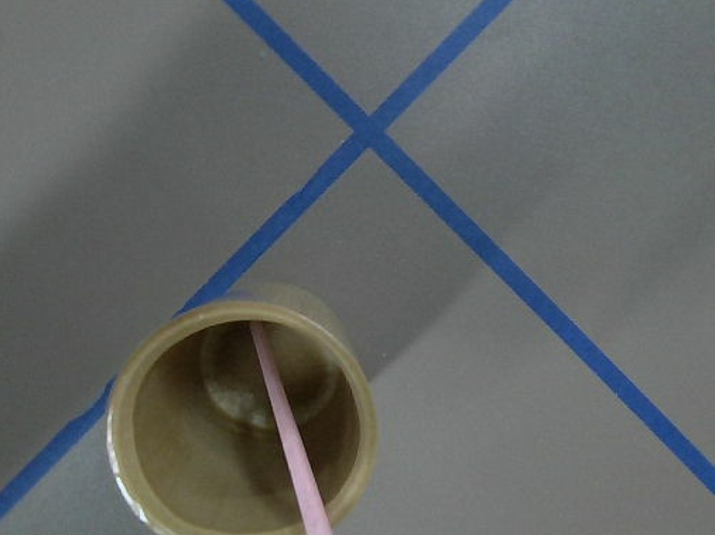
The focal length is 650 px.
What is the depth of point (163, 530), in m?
0.202
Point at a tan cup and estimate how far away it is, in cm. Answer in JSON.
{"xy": [194, 443], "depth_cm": 26.3}
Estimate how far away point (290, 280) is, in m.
0.321
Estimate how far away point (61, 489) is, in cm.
32.9
